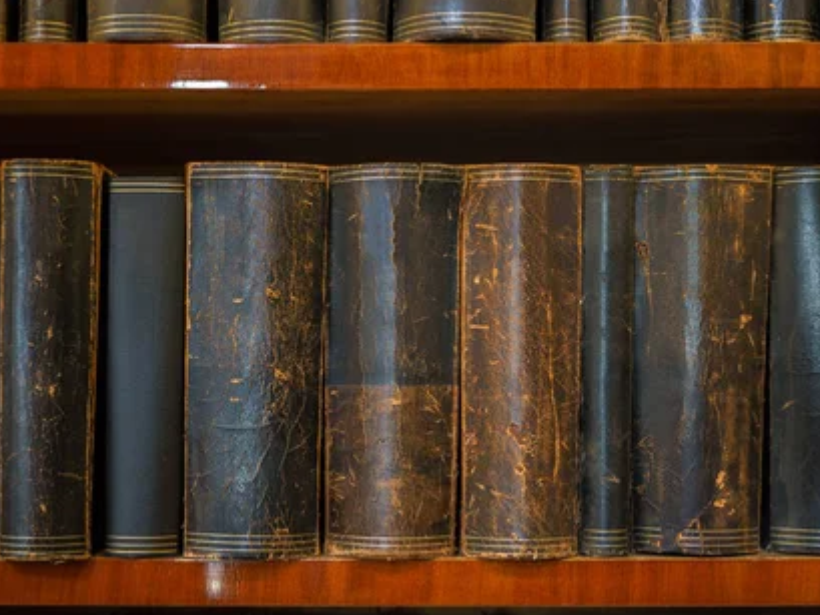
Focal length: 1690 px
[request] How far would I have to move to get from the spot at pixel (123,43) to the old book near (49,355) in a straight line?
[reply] 8.0 in.
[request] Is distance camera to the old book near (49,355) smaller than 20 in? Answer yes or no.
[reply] No.
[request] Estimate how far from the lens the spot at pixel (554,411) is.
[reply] 42.0 in.
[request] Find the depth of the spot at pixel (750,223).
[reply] 42.4 in.
